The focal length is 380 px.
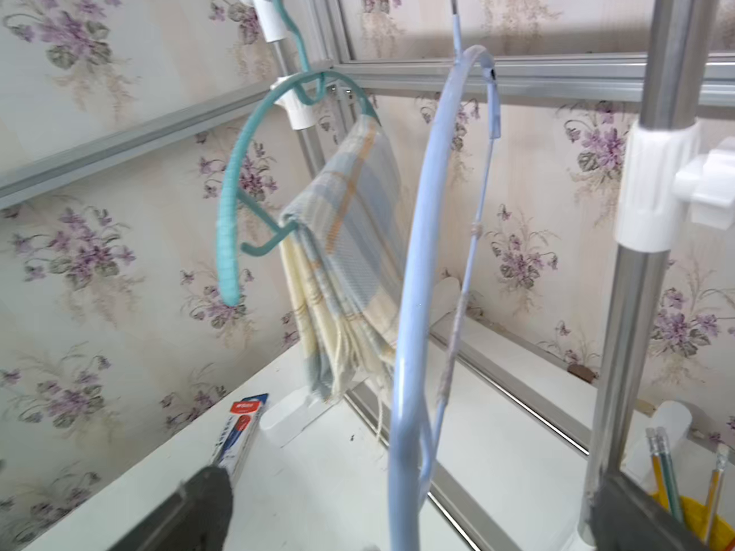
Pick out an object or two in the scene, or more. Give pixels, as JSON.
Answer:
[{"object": "blue hanger", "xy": [408, 297]}]

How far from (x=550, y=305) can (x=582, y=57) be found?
32.3cm

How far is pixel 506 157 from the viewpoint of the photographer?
507mm

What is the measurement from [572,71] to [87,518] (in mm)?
787

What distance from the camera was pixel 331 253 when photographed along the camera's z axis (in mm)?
293

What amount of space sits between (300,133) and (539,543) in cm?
48.7

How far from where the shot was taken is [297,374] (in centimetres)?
66.5

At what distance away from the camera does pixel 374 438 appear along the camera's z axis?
53.9 centimetres

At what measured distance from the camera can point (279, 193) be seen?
67.8cm

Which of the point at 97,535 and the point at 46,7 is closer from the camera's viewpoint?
the point at 46,7

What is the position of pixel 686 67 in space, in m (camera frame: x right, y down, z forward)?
(0.115, -0.070, 0.126)

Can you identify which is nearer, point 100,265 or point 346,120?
point 100,265

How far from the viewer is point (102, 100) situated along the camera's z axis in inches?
19.68

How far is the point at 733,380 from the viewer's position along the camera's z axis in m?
0.39

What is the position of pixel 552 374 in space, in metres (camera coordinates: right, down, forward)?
(0.274, 0.135, 0.542)

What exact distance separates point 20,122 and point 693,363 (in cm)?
81.8

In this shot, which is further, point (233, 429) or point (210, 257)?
point (210, 257)

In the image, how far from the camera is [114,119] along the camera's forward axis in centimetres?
51.2
